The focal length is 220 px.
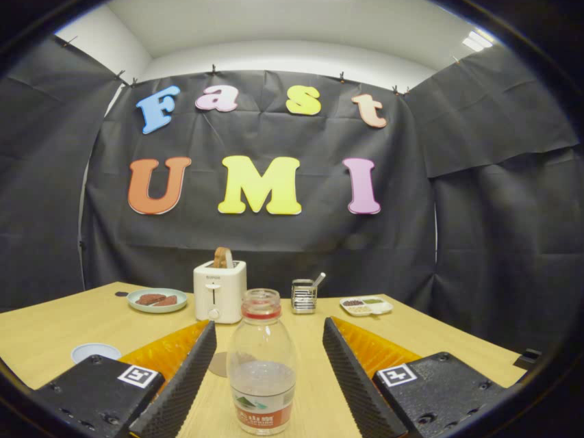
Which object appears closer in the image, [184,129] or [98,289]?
[98,289]

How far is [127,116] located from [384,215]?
153.4 centimetres

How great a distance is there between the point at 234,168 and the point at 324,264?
1.993ft

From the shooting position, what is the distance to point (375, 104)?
1121 mm

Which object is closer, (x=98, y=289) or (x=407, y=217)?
(x=98, y=289)

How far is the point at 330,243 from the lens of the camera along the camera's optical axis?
91.8 cm

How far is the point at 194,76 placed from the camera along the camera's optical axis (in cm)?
103.0

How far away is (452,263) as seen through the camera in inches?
34.73

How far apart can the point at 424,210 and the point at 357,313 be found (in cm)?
75.9

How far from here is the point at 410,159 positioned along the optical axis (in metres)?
1.060

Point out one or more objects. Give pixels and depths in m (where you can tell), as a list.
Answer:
- table (30, 336)
- bottle (261, 364): 0.131 m
- plate (157, 300): 0.544 m
- white divided tray (366, 305): 0.626 m
- small metal holder (304, 295): 0.608 m
- small pale blue dish (95, 348)

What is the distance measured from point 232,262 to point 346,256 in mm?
493

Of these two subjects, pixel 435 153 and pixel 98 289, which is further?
pixel 435 153

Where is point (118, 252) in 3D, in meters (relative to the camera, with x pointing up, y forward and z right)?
(-0.163, 0.790, -0.784)

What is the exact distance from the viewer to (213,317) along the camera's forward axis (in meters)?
0.466

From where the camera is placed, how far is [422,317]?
0.491m

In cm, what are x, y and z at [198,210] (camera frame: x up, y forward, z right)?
(4.6, 88.1, -38.9)

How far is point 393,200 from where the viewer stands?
1.014 meters
